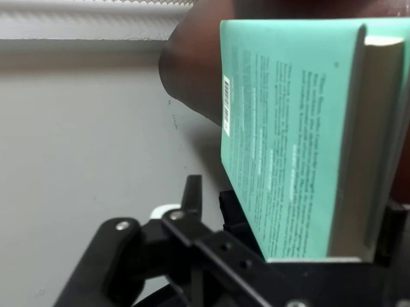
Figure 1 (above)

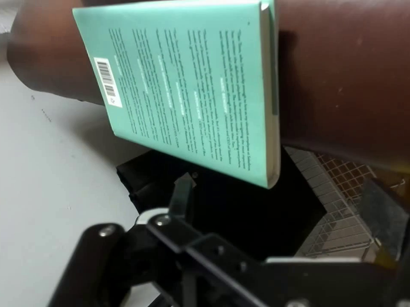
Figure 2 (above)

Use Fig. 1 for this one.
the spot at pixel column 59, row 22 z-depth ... 697 mm
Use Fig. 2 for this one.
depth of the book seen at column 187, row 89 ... 290 mm
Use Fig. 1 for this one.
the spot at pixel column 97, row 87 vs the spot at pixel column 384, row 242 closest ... the spot at pixel column 384, row 242
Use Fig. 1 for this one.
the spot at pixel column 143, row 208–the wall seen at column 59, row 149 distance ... 205 mm
